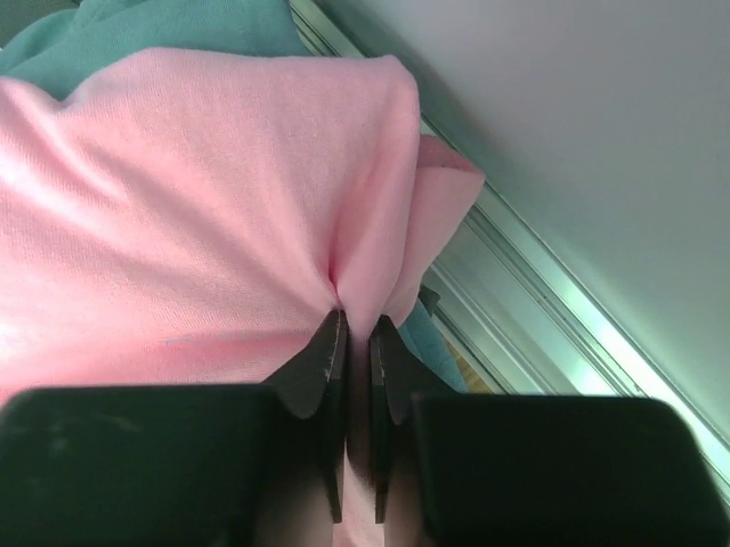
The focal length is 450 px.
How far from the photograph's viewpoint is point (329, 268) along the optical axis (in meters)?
0.15

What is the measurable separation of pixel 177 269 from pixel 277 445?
0.12m

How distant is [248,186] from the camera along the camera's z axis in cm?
14.6

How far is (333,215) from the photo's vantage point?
14.7 centimetres

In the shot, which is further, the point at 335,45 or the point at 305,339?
the point at 335,45

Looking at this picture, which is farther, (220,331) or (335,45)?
(335,45)

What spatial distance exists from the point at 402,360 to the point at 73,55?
168 millimetres

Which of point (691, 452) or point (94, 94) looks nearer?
point (691, 452)

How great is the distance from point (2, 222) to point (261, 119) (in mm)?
93

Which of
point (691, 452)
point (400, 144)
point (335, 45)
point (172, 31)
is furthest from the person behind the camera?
point (335, 45)

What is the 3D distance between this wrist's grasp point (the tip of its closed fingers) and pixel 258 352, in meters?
0.04

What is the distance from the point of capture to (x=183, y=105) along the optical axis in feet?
0.47

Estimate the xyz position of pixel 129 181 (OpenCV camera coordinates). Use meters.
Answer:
(-0.078, -0.030, 0.146)

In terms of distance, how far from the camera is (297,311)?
0.491 feet

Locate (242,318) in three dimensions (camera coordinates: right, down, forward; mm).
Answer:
(-41, 15, 148)

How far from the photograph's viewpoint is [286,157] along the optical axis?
14.4 centimetres

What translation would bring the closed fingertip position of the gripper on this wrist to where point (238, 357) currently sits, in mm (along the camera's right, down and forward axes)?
(-40, 10, 0)

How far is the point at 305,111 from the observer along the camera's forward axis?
146 mm

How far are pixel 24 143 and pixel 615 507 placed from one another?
184 mm

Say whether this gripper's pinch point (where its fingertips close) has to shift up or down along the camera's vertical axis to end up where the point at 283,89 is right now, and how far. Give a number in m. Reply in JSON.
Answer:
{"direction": "up", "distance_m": 0.078}

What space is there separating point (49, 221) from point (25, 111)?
0.04 metres

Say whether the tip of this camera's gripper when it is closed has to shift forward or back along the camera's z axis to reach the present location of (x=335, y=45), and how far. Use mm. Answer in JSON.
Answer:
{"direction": "forward", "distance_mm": 42}

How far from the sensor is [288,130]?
145mm

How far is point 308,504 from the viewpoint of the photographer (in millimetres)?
64

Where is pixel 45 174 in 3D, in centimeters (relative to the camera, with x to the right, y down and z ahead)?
(-10.6, -3.2, 14.6)

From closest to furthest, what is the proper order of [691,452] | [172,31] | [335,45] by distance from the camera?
[691,452] → [172,31] → [335,45]
